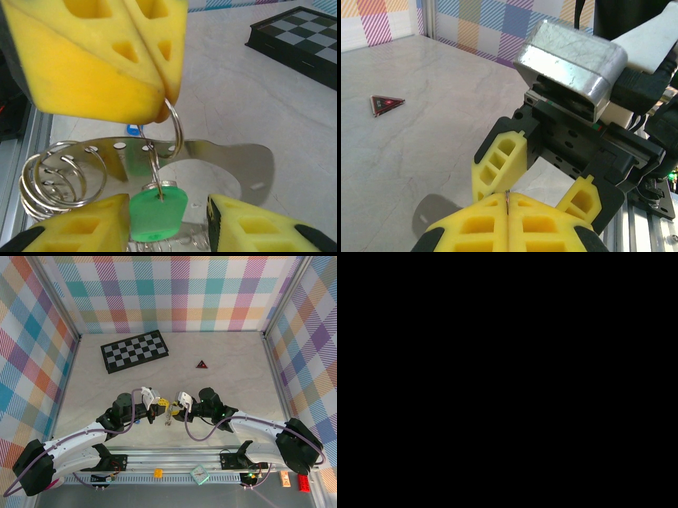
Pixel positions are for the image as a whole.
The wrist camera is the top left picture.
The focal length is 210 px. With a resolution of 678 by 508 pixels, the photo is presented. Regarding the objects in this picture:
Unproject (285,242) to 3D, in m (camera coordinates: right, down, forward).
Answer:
(0.033, 0.033, 0.058)

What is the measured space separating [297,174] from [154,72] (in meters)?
0.266

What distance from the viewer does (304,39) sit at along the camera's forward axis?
389 mm

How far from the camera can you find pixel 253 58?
1.378 ft

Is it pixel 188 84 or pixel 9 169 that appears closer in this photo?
pixel 9 169

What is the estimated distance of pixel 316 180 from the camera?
0.245 m

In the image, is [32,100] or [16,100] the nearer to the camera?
[32,100]

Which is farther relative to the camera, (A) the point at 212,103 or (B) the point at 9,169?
(A) the point at 212,103

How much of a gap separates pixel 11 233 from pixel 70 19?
0.834ft

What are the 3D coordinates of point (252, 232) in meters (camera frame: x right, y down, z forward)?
(0.029, 0.037, 0.071)

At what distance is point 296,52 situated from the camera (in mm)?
374

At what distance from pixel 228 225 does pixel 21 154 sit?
29.9 cm

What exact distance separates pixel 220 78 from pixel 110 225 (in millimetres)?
354

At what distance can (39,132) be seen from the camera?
29.6cm

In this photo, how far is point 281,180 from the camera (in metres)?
0.246

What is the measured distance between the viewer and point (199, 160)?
264mm

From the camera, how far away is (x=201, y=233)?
0.208 meters

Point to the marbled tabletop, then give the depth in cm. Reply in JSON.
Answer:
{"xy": [252, 95], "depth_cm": 34.8}
